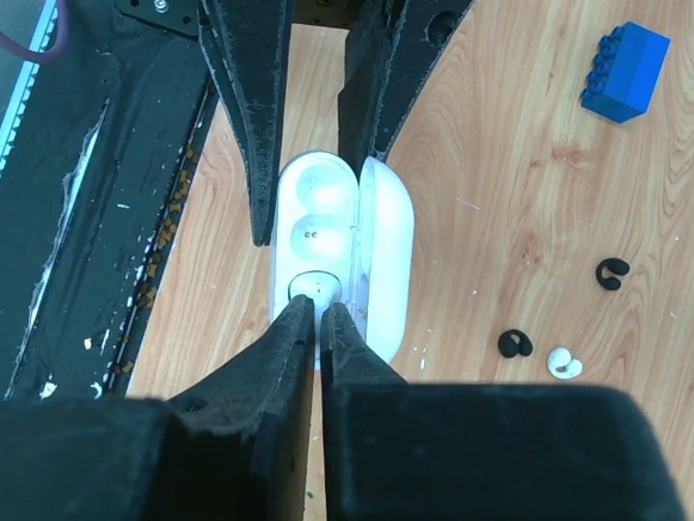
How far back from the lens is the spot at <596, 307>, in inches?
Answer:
16.8
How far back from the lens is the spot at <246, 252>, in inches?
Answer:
15.4
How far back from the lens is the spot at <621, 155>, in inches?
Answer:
16.9
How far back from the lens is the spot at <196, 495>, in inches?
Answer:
1.9
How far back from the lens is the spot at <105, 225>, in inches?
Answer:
14.9
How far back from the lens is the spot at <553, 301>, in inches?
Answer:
16.6
